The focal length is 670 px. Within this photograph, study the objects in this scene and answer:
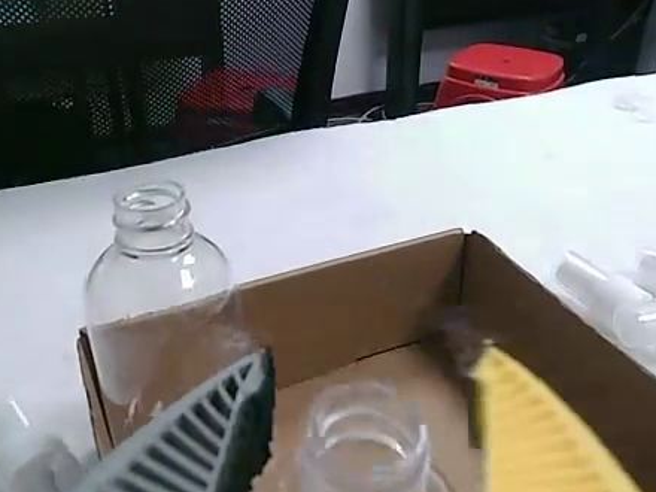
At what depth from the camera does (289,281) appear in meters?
0.262

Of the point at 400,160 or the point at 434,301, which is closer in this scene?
the point at 434,301

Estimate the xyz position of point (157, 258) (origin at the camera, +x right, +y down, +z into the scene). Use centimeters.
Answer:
(-4.8, 0.4, 18.8)

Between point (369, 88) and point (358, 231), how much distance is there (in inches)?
80.19

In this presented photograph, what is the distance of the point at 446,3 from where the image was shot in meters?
2.055

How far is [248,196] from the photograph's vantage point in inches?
16.28

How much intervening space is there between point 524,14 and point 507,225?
77.33 inches

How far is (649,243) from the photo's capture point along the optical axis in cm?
34.6

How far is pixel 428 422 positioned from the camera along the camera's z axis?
0.845ft

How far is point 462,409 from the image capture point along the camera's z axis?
0.262 meters

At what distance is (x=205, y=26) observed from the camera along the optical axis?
59.2cm

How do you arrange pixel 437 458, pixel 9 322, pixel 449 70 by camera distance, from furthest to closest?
pixel 449 70 > pixel 9 322 > pixel 437 458

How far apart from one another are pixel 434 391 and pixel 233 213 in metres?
0.177

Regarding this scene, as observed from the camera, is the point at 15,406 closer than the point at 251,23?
Yes

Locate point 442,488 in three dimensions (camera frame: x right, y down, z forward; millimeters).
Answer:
(39, 83, 233)

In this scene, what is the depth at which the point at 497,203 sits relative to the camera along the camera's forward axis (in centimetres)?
38.9

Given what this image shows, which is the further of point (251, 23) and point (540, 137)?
point (251, 23)

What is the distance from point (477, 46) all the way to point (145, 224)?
71.57 inches

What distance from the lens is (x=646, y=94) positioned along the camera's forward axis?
1.676 feet

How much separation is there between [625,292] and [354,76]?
208.7cm

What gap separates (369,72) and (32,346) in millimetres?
2115

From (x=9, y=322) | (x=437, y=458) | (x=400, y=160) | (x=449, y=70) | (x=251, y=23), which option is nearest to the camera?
(x=437, y=458)

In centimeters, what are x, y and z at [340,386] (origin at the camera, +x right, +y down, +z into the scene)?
(0.5, 5.8, 27.6)
